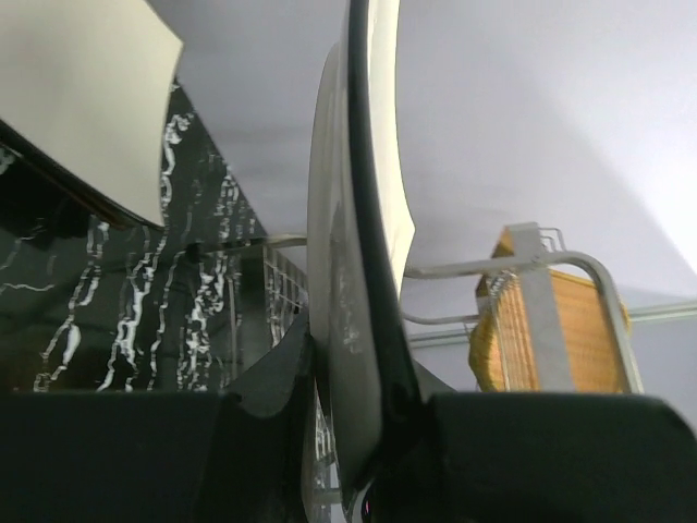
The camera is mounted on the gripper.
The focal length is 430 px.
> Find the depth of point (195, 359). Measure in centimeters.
44.8 centimeters
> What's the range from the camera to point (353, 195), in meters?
0.079 meters
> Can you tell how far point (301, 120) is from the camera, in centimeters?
54.5 centimeters
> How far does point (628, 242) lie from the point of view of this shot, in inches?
30.5 inches
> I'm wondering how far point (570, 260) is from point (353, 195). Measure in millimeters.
384 millimeters
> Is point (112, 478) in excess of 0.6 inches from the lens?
Yes
